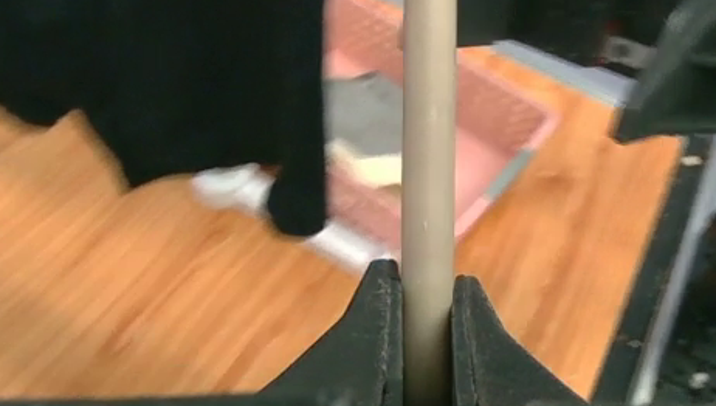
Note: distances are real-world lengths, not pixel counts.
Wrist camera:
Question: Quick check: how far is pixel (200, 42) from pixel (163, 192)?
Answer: Approx. 34.9 cm.

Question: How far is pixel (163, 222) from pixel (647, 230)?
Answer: Approx. 48.4 cm.

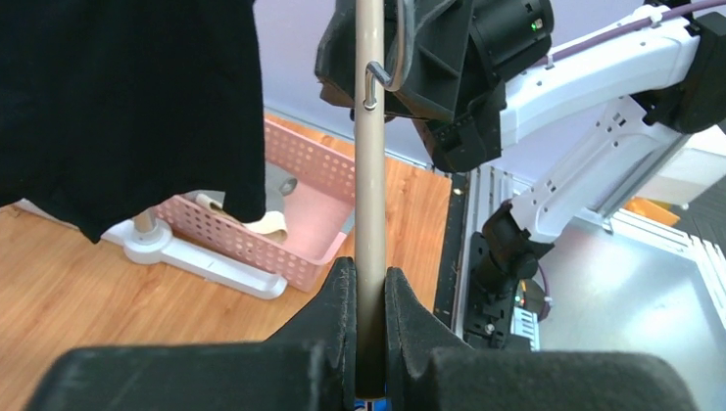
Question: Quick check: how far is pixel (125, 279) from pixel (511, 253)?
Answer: Approx. 49.1 cm.

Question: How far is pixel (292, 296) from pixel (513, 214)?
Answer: Approx. 31.5 cm.

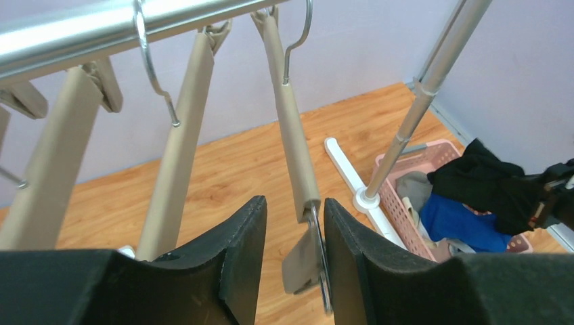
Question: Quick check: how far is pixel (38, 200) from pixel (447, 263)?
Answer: Approx. 18.7 cm.

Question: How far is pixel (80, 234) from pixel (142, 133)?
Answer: Approx. 24.1 cm.

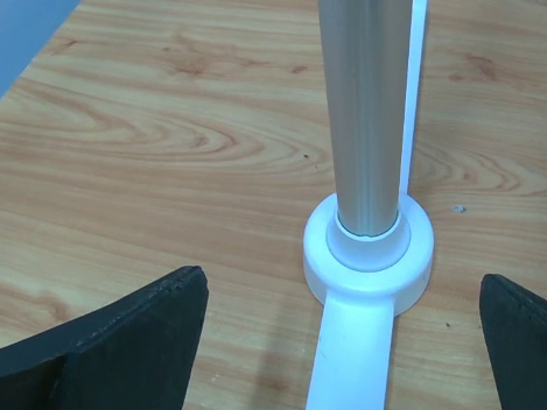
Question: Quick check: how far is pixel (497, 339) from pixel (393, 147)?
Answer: Approx. 6.7 cm.

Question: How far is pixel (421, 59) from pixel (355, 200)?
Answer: Approx. 16.8 cm.

